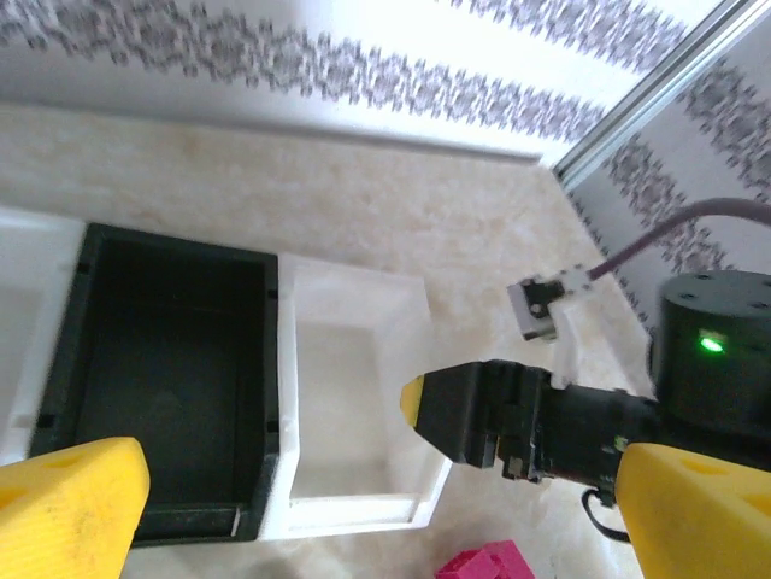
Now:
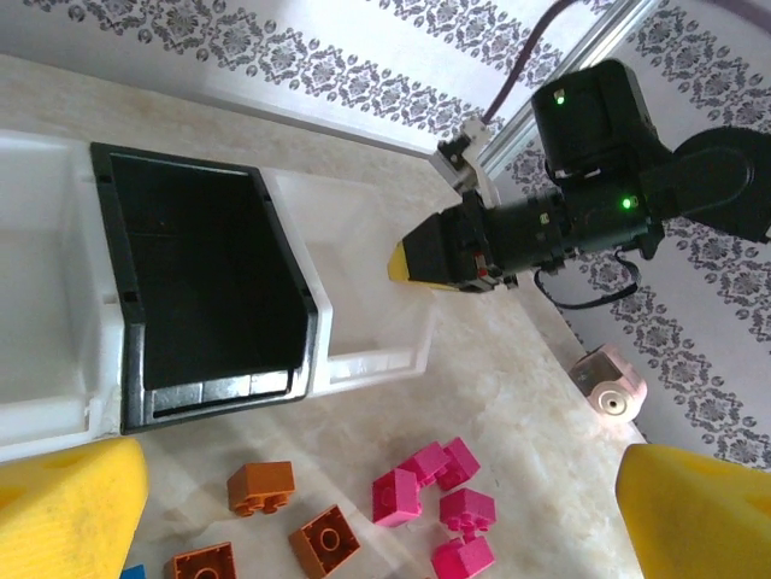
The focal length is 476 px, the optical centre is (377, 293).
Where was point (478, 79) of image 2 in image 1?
[573, 70]
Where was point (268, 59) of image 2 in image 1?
[323, 78]
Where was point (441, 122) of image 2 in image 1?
[525, 120]
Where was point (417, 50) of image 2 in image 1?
[495, 45]
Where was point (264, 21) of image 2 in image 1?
[316, 38]
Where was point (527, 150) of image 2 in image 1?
[630, 144]
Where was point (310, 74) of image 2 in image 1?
[371, 87]
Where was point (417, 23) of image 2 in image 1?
[497, 18]
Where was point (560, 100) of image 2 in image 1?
moved
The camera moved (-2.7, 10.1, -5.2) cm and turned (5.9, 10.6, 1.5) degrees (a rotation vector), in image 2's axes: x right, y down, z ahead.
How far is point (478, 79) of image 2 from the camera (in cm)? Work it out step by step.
Same point in image 1: (573, 70)
Lens distortion: small
Corrected for the turn = (573, 70) rotated by (-5.9, -10.6, -1.5) degrees = (466, 134)
Shift in y = 134 - 79 = 55 px
Pixels from centre = 134 - 293 = -159 px
Depth = (focal length * move down - pixels from centre * move ahead) / shift = (476 * 10.1 - (-159) * (-5.2)) / 55 = (4807.6 - 826.8) / 55 = 3980.8 / 55 = 72.4 cm
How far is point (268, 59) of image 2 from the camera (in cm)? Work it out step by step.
Same point in image 1: (323, 78)
Lens distortion: small
Corrected for the turn = (323, 78) rotated by (-5.9, -10.6, -1.5) degrees = (230, 130)
Shift in y = 130 - 59 = 71 px
Pixels from centre = 130 - 293 = -163 px
Depth = (focal length * move down - pixels from centre * move ahead) / shift = (476 * 10.1 - (-163) * (-5.2)) / 71 = (4807.6 - 847.6) / 71 = 3960 / 71 = 55.8 cm
